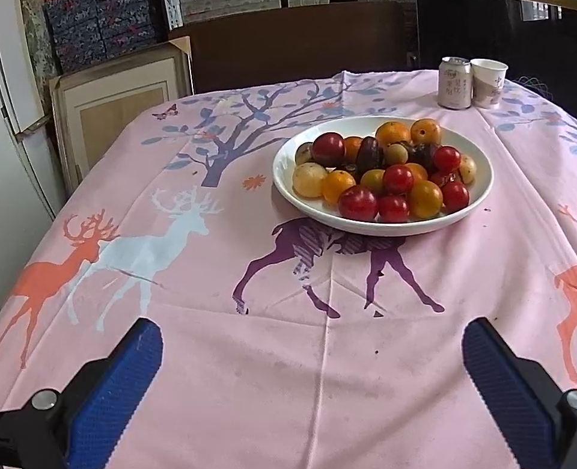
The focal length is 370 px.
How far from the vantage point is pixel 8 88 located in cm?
106.5

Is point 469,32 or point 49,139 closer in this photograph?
point 469,32

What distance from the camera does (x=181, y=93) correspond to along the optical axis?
1.294m

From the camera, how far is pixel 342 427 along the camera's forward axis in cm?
21.3

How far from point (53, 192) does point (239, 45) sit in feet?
3.379

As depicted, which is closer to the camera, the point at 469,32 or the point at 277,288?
the point at 277,288

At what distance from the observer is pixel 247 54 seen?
4.185 ft

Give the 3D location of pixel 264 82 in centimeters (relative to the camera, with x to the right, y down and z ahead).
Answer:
(-9.9, -57.8, 133.1)

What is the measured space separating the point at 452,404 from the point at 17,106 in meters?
1.651

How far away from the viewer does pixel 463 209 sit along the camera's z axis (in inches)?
13.68

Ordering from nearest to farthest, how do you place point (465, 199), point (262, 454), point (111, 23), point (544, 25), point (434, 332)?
point (262, 454) < point (434, 332) < point (465, 199) < point (544, 25) < point (111, 23)

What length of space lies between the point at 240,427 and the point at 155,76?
1.358m

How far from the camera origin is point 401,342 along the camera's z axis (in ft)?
0.852

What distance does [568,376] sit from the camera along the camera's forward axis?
196 mm

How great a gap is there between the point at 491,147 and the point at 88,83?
1.453m

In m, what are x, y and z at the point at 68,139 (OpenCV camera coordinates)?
(-0.947, -0.393, 1.340)

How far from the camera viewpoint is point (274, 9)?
1.190m

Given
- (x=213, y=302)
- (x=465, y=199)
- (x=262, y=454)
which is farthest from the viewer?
(x=465, y=199)

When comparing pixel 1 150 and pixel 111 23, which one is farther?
pixel 111 23

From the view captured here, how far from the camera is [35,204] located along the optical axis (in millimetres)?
1284

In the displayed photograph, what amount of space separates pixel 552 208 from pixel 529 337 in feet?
0.637

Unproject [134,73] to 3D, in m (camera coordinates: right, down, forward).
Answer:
(-0.606, -0.615, 1.254)

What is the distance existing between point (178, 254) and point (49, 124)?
4.853 feet
